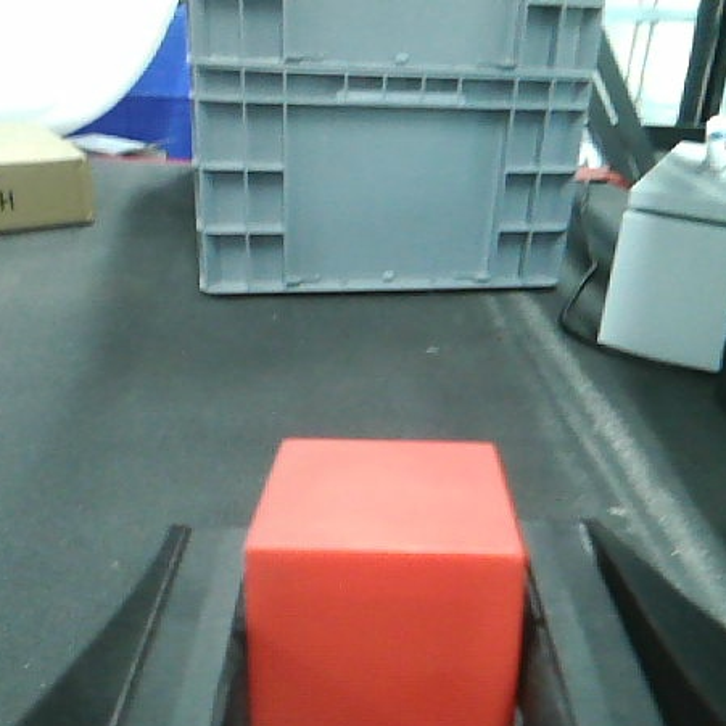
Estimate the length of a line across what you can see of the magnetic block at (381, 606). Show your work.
True size ~ 3.2 cm
Endpoints: (247, 606), (522, 606)
Size in the image = 522 - 247 = 275 px
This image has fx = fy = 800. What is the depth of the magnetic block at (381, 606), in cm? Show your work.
Depth = focal length * true size / size in the image = 800 * 3.2 / 275 = 9.3 cm
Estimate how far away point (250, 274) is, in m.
0.81
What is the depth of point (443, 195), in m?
0.81
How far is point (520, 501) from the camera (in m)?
0.53
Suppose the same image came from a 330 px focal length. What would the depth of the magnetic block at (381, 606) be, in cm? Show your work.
Depth = focal length * true size / size in the image = 330 * 3.2 / 275 = 3.8 cm
